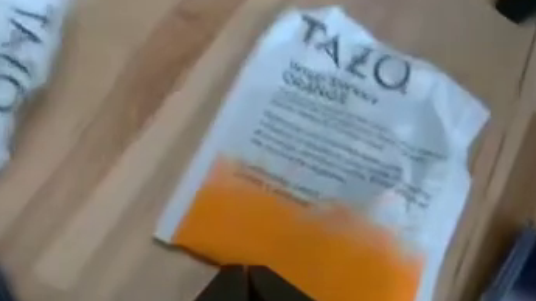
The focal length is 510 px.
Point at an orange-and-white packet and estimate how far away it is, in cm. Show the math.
Pixel: (322, 194)
Edge pixels: (220, 110), (456, 222)
Apparent size = √((456 - 220)² + (222 - 110)²) = 261 px
True size ≈ 6.6 cm
Depth = focal length × true size / apparent size = 510 × 6.6 / 261 = 12.9 cm
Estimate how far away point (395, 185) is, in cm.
12.9
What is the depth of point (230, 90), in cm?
13.6
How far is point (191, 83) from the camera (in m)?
0.136
